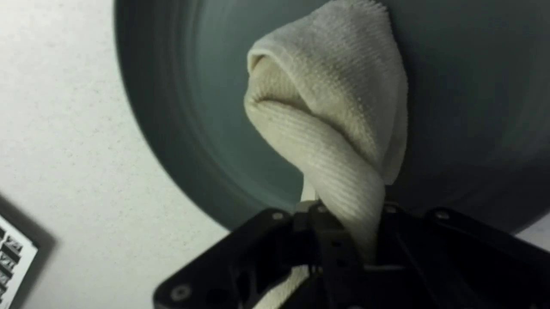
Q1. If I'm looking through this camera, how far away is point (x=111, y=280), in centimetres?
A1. It's roughly 41.2 centimetres from the lens.

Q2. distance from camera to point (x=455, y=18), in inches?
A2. That's 6.0 inches.

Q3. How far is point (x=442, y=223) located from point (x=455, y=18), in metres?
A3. I get 0.103 metres.

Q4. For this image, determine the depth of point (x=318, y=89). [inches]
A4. About 5.2 inches from the camera.

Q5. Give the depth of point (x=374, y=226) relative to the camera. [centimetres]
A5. Its depth is about 11.8 centimetres.

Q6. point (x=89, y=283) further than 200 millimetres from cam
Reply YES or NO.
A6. YES

